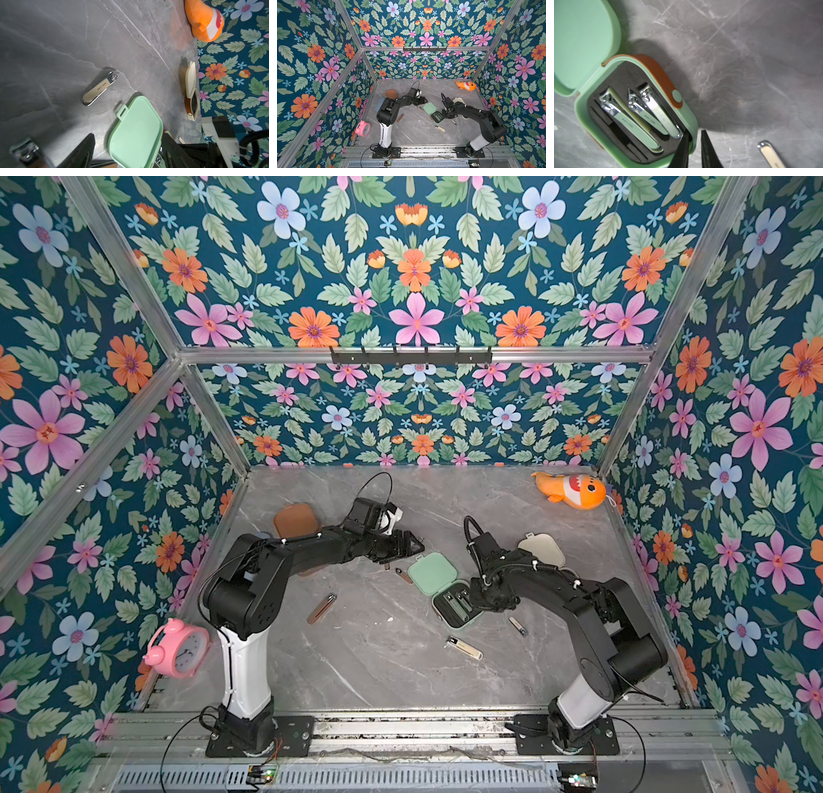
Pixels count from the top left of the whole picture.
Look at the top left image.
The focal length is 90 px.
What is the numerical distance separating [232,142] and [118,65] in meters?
0.238

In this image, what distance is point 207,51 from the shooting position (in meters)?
0.535

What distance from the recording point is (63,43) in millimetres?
101

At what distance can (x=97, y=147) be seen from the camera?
12.5 centimetres

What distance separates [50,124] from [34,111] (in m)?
0.017

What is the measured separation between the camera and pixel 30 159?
76mm

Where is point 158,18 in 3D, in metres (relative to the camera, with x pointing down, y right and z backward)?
(-0.155, 0.072, -0.235)

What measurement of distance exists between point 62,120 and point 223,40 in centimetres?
72.1

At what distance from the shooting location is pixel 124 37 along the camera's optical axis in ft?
0.520

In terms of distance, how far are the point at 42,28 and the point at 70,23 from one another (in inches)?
1.03

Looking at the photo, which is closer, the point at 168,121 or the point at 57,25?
the point at 57,25

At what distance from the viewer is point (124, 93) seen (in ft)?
0.516

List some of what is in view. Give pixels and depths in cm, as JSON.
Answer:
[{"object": "cream case", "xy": [190, 78], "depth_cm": 33.1}]

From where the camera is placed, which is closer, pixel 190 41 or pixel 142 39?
pixel 142 39

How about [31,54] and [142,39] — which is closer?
[31,54]

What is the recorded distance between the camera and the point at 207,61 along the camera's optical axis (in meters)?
0.542

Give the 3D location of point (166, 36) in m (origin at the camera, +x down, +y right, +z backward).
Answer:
(-0.127, 0.102, -0.262)

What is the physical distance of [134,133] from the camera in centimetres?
17.1
